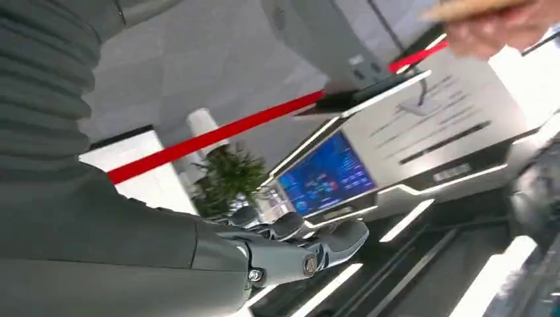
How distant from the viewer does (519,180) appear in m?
2.129

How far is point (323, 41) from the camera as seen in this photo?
1.114 metres

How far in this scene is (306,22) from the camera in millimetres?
1125

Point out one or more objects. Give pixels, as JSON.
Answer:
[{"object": "card", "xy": [465, 8]}]
